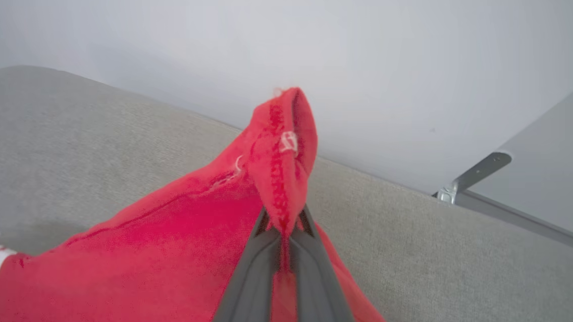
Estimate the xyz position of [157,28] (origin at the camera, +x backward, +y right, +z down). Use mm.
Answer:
(-444, -229, -236)

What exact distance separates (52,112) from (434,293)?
0.60m

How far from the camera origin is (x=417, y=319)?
204 millimetres

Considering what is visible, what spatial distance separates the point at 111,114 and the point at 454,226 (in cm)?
49.4

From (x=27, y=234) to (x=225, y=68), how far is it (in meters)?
0.37

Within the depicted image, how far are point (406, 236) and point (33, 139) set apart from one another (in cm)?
54.6

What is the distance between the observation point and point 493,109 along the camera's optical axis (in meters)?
0.33

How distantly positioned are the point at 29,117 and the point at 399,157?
0.66m

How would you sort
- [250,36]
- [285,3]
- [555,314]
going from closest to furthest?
[555,314]
[285,3]
[250,36]

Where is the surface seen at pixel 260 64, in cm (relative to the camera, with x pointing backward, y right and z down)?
(-42.5, -4.4, -16.2)

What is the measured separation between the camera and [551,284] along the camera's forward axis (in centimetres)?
21.4

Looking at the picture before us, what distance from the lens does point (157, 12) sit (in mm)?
418

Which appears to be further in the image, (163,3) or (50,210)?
(163,3)

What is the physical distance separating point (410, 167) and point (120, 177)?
475 millimetres

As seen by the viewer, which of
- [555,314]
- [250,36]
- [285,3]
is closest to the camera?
[555,314]

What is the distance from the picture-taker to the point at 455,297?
21.3 cm

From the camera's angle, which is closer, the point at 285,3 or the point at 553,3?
the point at 553,3

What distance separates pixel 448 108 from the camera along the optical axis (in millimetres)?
357

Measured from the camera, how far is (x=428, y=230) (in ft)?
0.83

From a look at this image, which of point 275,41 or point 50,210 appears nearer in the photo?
point 50,210

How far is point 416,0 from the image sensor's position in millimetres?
271

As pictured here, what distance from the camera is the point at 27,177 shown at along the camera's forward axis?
325 millimetres

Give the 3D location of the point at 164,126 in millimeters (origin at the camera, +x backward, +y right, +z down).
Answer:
(-364, -179, -50)
